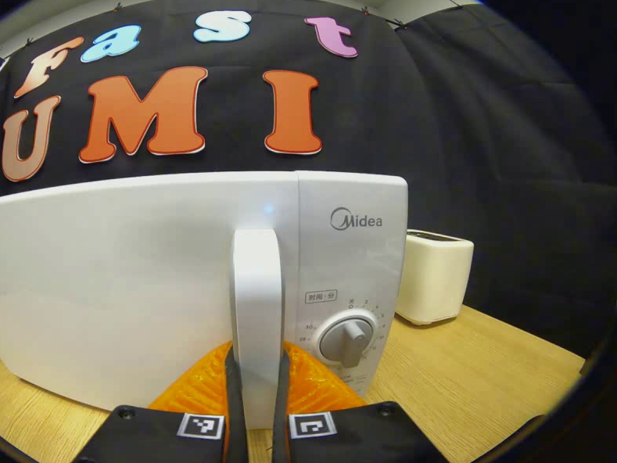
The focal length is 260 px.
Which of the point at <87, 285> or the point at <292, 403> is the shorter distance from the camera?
The point at <292, 403>
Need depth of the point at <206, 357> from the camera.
10.6 cm
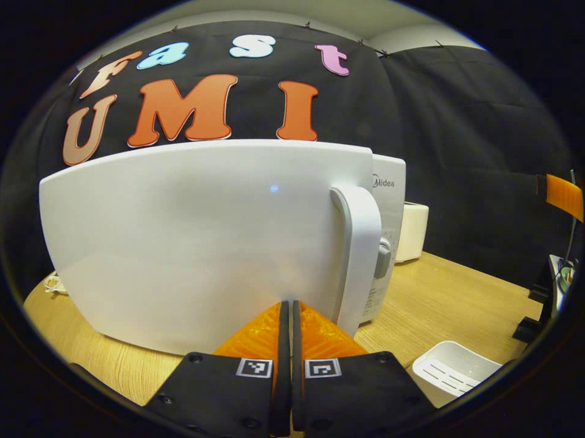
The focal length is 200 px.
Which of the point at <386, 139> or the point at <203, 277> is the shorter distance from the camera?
The point at <203, 277>
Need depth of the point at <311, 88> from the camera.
61.4 cm
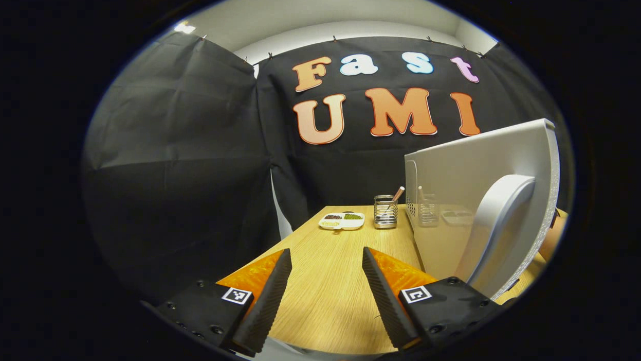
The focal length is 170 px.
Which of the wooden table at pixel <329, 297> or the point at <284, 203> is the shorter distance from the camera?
The wooden table at pixel <329, 297>
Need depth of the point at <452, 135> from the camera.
65.2 cm
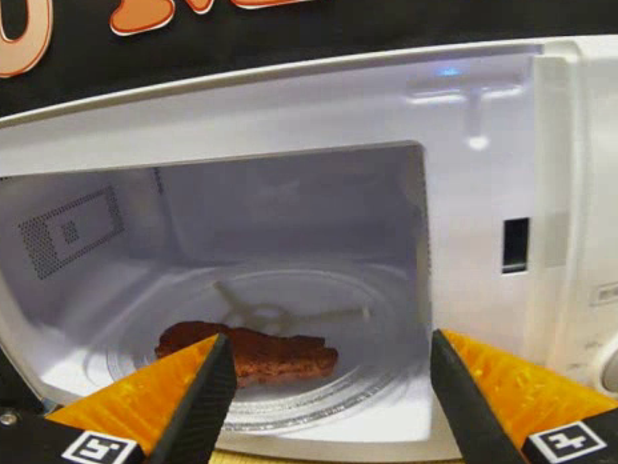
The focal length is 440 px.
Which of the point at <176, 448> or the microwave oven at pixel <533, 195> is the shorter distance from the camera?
The point at <176, 448>
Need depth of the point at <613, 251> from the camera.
10.0 cm
